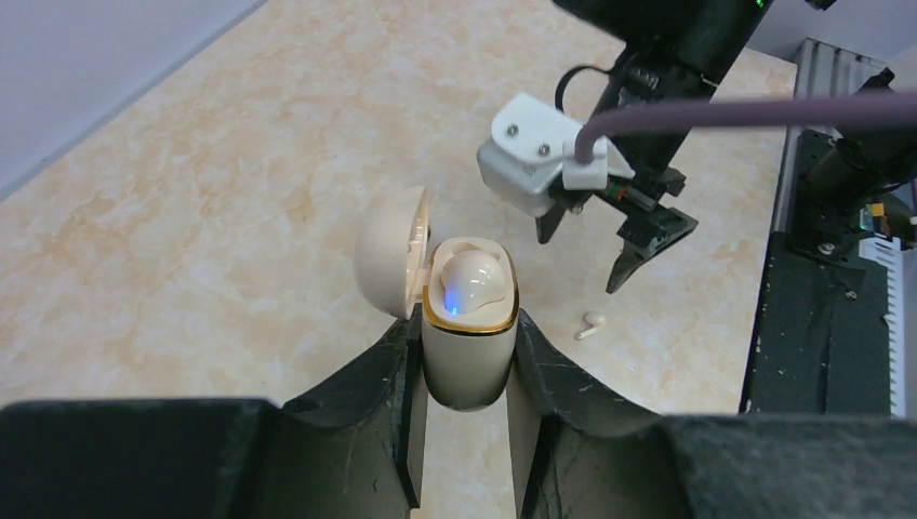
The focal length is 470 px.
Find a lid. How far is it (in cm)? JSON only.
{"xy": [389, 253], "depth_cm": 10.2}
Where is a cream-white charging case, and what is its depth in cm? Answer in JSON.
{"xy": [469, 337], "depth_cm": 9.9}
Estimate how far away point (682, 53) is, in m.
0.244
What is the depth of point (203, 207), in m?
0.466
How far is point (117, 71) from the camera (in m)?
0.536
